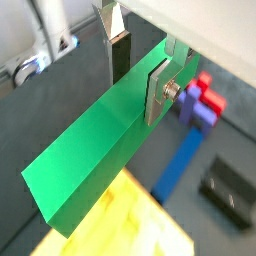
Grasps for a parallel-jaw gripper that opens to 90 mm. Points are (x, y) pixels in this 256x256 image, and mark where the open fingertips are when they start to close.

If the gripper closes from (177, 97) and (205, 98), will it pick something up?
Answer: Yes

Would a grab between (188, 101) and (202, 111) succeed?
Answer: No

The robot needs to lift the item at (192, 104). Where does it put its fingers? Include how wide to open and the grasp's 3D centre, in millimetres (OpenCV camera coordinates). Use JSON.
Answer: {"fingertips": [[183, 93], [200, 105]], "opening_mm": 54, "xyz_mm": [197, -66, 462]}

